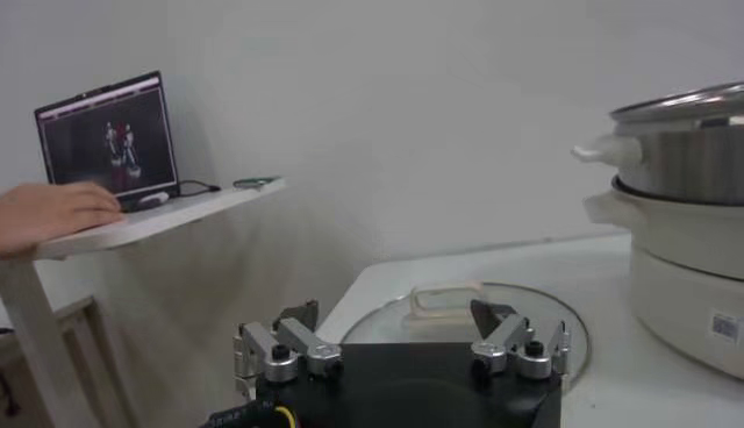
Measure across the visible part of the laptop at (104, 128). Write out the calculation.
True size ≈ 23.6 cm
Edge pixels: (96, 89), (119, 199)
Apparent size = √((119 - 96)² + (199 - 89)²) = 112 px
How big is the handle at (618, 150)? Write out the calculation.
True size ≈ 5.7 cm
Edge pixels: (579, 145), (642, 154)
Apparent size = √((642 - 579)² + (154 - 145)²) = 64 px
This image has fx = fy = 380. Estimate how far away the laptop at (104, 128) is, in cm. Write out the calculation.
Depth = focal length · true size / apparent size = 380 · 23.6 / 112 = 80.1 cm
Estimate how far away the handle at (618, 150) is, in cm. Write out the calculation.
Depth = focal length · true size / apparent size = 380 · 5.7 / 64 = 33.8 cm
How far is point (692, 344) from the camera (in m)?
0.318
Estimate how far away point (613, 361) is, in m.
0.352
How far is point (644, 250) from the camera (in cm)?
35.9
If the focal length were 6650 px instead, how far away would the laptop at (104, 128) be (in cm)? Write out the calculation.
Depth = focal length · true size / apparent size = 6650 · 23.6 / 112 = 1401.2 cm
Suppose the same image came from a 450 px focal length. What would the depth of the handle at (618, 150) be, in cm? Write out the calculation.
Depth = focal length · true size / apparent size = 450 · 5.7 / 64 = 40.1 cm
